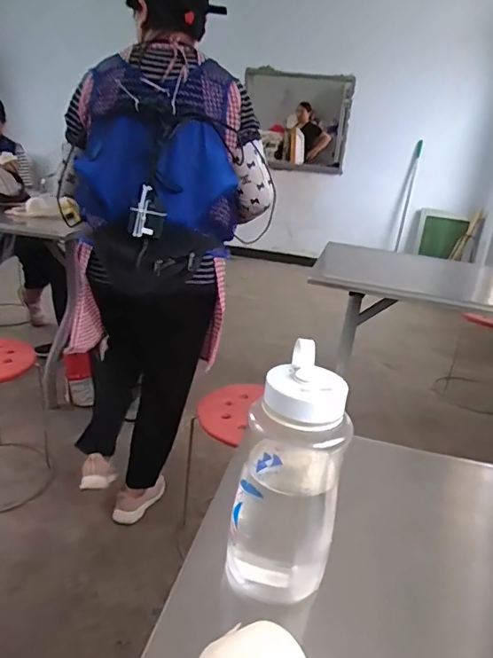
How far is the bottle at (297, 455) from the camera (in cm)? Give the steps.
Edges: (314, 342), (261, 601)
Real size ≈ 24.0 cm
Size in pixels = √((314 - 261)² + (601 - 342)²) = 264 px
Focal length ≈ 500 px
Distance = focal length × real size / size in pixels = 500 × 24.0 / 264 = 45.5 cm
